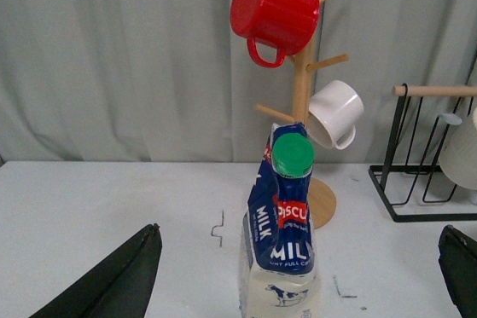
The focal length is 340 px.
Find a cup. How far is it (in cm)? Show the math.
Location: (275, 12)
Opposite edges: (230, 6), (312, 35)
Size in the image = sqrt((312 - 230)^2 + (35 - 6)^2) = 87 px
True size: about 9.0 cm
Depth = focal length * true size / size in the image = 340 * 9.0 / 87 = 35.2 cm
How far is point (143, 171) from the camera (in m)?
0.588
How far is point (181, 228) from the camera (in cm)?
46.9
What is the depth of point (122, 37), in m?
0.466
